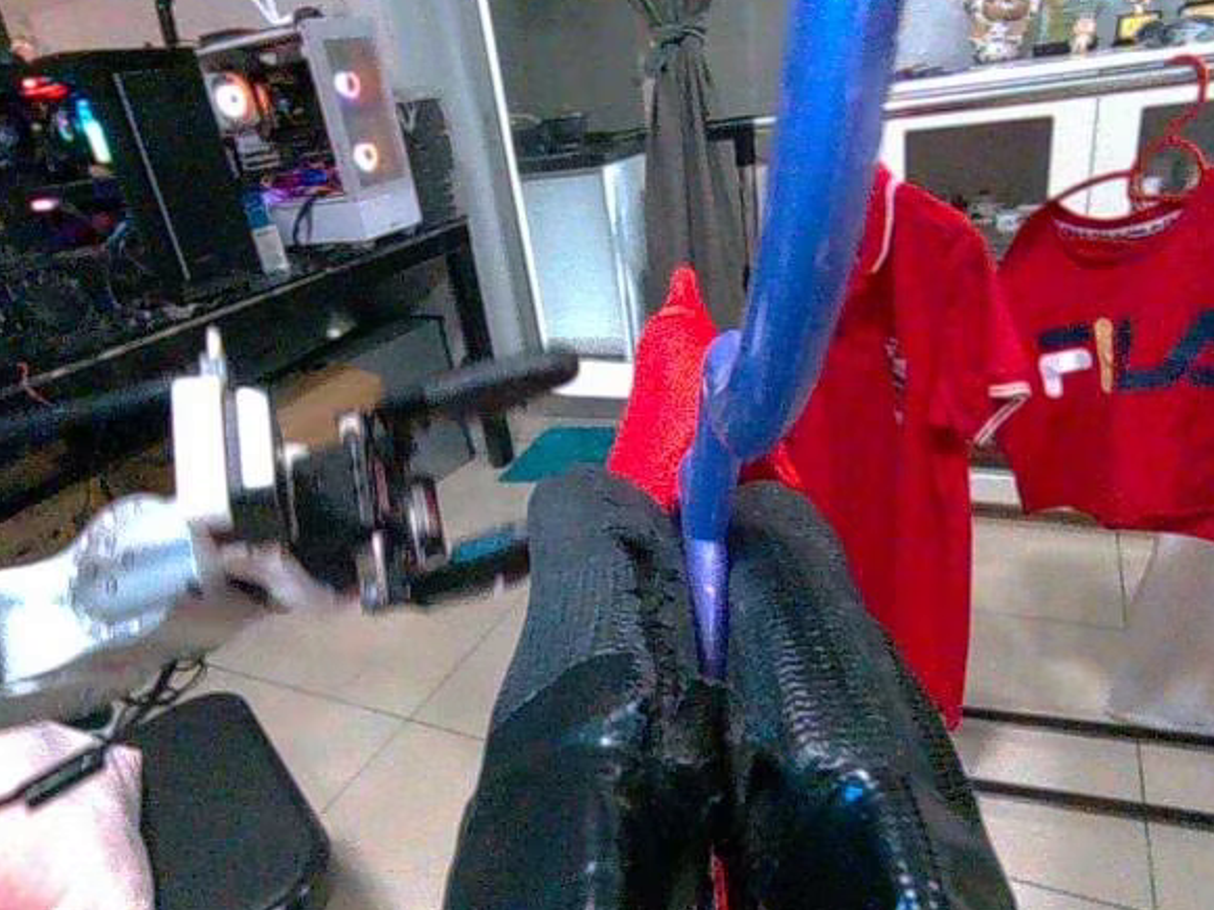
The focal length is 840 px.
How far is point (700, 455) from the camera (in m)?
0.076
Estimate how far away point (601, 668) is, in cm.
6.2
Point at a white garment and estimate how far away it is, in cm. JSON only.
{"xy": [1210, 637], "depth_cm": 101.8}
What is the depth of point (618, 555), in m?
0.073
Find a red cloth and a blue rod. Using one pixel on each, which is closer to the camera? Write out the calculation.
Red cloth: at (1160, 319), depth ≈ 83.7 cm
Blue rod: at (760, 375), depth ≈ 6.1 cm
Comparison: 6.1 < 83.7
Closer: blue rod
